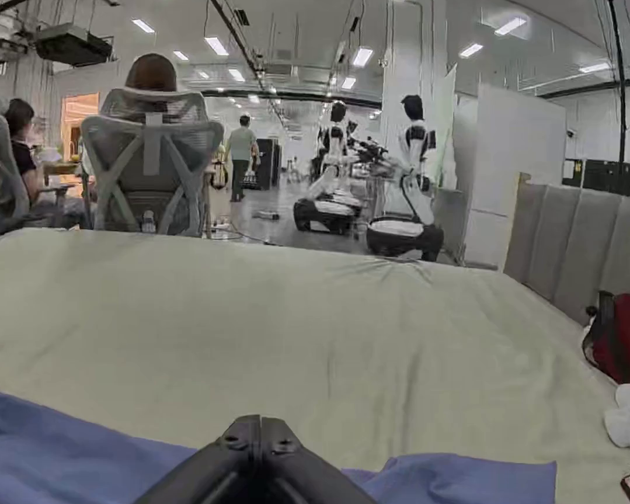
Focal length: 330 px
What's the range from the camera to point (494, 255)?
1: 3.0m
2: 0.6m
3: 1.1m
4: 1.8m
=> 1: 3.0m
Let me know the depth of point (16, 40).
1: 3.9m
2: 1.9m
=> 1: 3.9m
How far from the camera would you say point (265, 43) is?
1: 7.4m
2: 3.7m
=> 1: 7.4m
